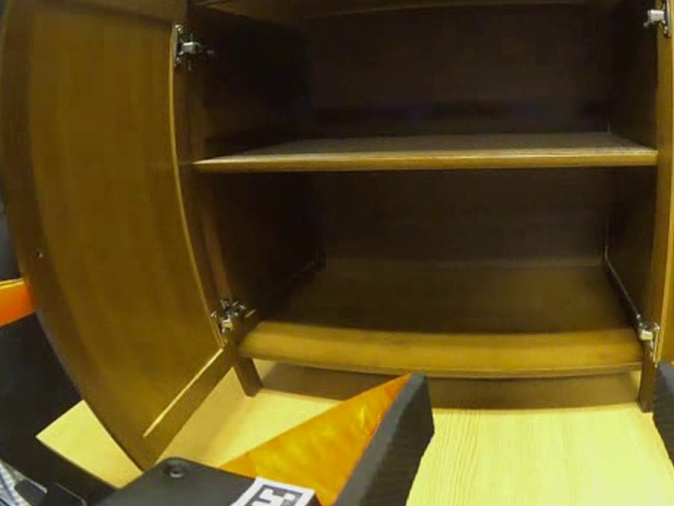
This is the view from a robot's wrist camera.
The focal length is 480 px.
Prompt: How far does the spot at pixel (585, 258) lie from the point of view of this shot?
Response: The camera is 767 mm from the spot at pixel (585, 258).

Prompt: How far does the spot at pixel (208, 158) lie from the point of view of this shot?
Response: The camera is 603 mm from the spot at pixel (208, 158).

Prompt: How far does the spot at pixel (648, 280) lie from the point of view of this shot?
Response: The camera is 462 mm from the spot at pixel (648, 280).

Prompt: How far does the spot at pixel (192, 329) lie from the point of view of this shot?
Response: The camera is 610 mm from the spot at pixel (192, 329).

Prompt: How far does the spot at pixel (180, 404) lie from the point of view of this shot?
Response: The camera is 557 mm from the spot at pixel (180, 404).

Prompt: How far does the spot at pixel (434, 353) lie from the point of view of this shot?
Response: The camera is 585 mm from the spot at pixel (434, 353).

